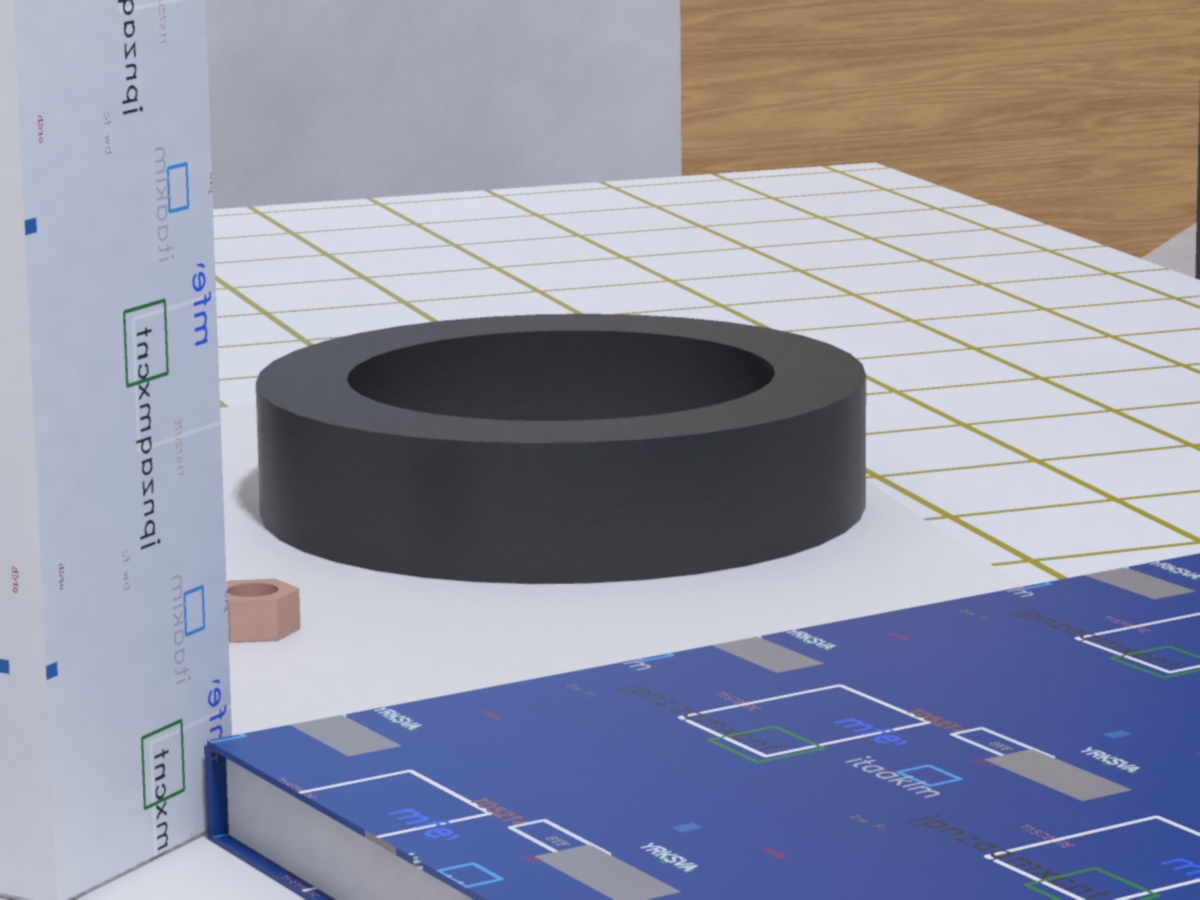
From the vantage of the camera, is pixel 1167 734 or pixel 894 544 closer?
pixel 1167 734

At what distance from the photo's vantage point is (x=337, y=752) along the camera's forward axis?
0.507 meters

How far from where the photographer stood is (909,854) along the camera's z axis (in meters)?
0.465

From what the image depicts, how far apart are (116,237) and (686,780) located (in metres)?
0.100

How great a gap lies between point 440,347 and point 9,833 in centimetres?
23.9

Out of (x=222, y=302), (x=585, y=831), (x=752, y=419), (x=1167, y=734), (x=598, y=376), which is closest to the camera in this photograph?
(x=585, y=831)

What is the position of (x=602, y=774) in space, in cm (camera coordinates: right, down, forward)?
(0.0, 4.2, 49.7)

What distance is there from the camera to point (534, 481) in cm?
63.7

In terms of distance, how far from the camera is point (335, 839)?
0.489 meters

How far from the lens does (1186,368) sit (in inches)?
31.80

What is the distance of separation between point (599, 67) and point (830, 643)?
70.2cm

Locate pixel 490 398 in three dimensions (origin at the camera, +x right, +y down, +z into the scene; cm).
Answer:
(-2.0, -1.0, 72.5)

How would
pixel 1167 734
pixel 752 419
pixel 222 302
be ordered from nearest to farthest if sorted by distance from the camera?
pixel 1167 734
pixel 752 419
pixel 222 302

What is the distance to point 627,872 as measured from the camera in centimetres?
46.0

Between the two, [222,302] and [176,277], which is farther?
[222,302]

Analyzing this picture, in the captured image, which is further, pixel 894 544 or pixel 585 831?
pixel 894 544

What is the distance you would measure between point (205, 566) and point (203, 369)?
0.087 feet

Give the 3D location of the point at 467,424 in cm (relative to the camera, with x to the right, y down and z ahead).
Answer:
(-2.2, -0.4, 64.9)

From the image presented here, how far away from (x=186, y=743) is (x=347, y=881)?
3.7 cm

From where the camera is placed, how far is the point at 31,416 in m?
0.477

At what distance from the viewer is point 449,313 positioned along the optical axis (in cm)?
87.5

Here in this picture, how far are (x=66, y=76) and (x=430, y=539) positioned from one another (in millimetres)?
183

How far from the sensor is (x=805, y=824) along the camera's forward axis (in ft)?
1.564
